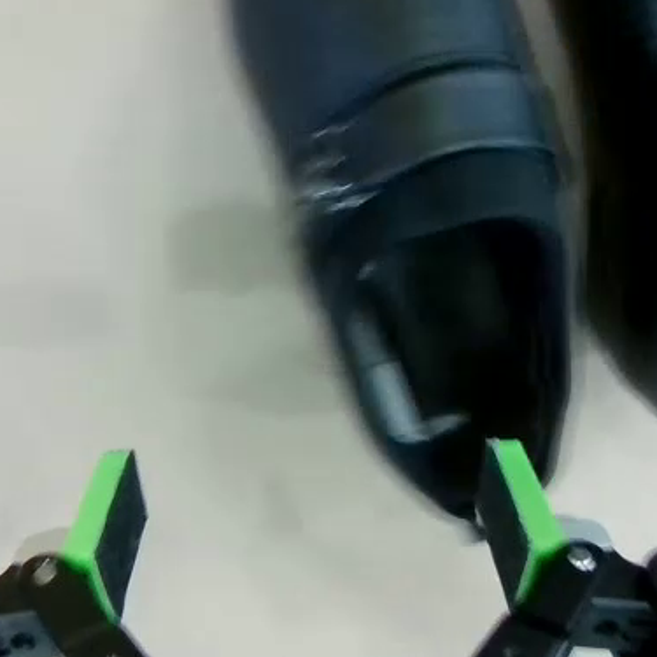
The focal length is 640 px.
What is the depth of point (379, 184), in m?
0.149
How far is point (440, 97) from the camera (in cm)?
14.7
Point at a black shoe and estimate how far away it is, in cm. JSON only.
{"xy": [386, 51], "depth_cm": 15.4}
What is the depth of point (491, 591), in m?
0.331
